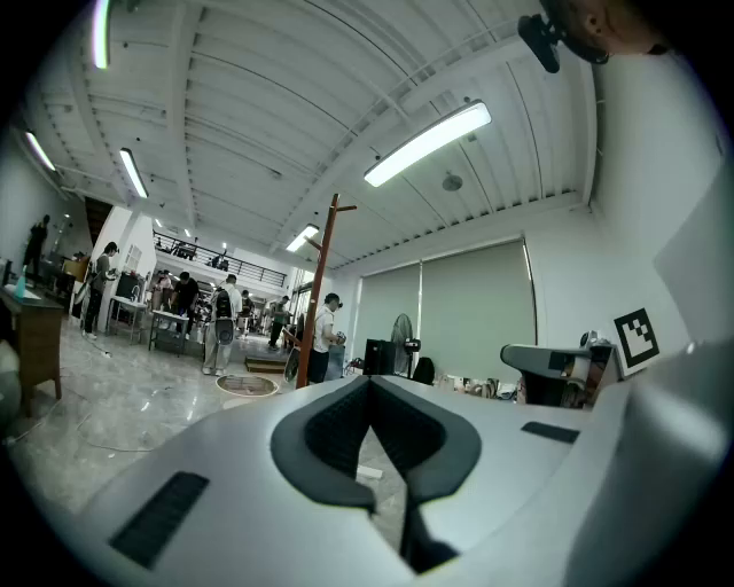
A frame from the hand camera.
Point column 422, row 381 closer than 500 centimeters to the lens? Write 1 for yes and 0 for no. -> 1
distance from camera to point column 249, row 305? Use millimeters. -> 5126 millimeters
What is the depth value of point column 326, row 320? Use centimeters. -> 205.1 centimeters
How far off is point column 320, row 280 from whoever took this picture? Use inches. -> 25.8 inches
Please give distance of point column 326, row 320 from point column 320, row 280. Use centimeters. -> 147.9 centimeters
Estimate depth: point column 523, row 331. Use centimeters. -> 176.8 centimeters
